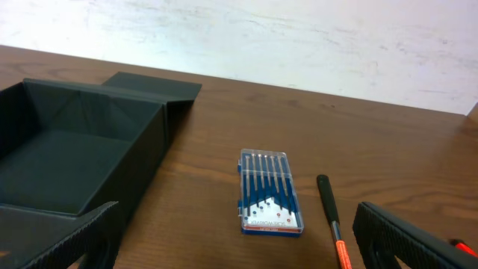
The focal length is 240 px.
Q: In order to align with the screwdriver at (329, 205), should the arm translate left or right? Answer in a sentence.
A: In the photo, the screwdriver at (329, 205) is found to the right of the gripper.
Q: How far does the arm still need to advance before the fingertips are even with the screwdriver at (329, 205)? Answer in a sentence.
A: Only counting the approach direction, the screwdriver at (329, 205) is forward of the fingertip plane by 173 millimetres.
